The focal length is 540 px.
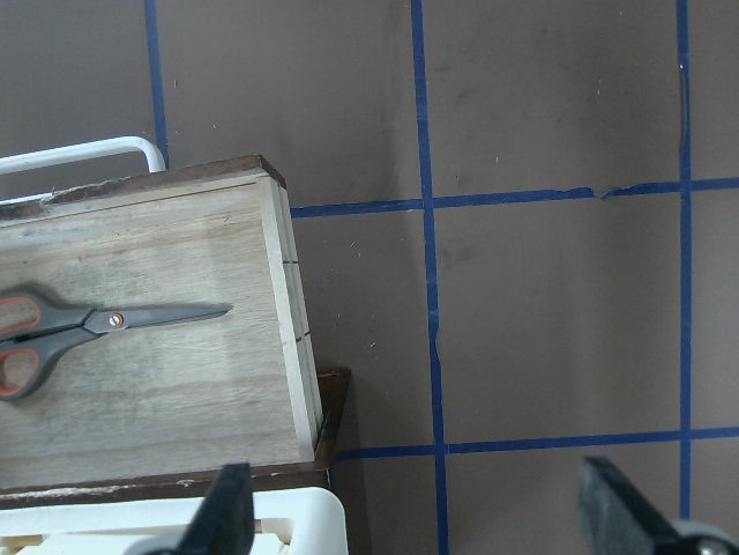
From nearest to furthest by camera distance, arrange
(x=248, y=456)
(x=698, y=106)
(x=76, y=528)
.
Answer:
(x=76, y=528) → (x=248, y=456) → (x=698, y=106)

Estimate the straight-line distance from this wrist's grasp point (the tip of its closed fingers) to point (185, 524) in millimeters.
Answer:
208

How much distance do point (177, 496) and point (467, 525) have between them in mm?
326

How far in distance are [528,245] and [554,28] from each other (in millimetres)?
195

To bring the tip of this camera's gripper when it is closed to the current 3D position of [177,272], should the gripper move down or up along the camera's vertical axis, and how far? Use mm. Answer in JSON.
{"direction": "up", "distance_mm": 63}

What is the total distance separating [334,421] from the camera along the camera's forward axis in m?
0.381

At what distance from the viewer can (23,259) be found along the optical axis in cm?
39.4

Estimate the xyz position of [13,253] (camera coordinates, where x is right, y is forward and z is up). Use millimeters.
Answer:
(-264, 395, 19)

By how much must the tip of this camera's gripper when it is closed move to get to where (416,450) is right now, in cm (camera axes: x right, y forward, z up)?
(3.2, 36.3, -10.9)

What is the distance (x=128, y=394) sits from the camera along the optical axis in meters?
0.391

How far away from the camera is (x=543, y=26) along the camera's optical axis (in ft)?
1.570

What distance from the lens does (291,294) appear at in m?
0.355

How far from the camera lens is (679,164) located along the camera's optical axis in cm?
48.9

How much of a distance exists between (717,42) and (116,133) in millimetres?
553

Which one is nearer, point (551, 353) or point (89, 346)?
point (89, 346)

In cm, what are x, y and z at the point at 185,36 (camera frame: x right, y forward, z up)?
(-16.9, 48.6, 22.1)

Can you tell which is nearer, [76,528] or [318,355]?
[76,528]

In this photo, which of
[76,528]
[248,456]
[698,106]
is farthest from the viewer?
[698,106]

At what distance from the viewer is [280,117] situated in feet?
1.615

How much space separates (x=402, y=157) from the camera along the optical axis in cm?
49.4

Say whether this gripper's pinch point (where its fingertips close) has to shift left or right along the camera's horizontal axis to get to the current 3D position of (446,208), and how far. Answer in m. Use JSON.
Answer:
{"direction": "right", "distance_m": 0.058}

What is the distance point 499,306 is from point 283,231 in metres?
0.238

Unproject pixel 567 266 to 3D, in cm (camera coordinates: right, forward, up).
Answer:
(18.4, 50.2, 1.2)

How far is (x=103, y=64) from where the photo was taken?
0.491 m

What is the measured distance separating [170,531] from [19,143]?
1.295 ft

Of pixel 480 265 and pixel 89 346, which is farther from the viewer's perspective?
pixel 480 265

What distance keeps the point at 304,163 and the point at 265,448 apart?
0.832 ft
